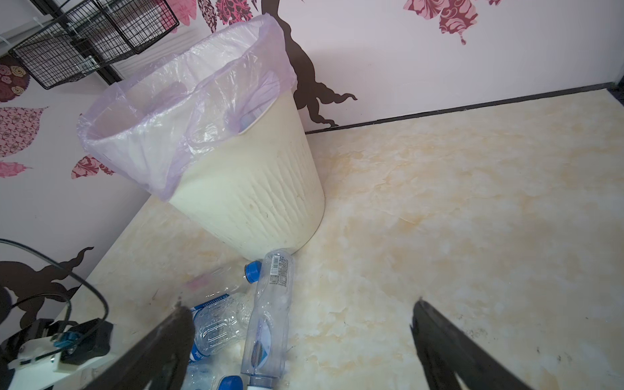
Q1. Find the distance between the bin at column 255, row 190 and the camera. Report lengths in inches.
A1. The bin at column 255, row 190 sits about 11.2 in away.

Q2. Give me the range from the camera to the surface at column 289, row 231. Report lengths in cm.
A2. Close to 36.7 cm.

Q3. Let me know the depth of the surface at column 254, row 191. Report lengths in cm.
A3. It's about 28.6 cm away.

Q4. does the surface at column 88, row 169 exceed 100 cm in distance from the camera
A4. No.

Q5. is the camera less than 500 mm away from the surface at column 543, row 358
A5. Yes.

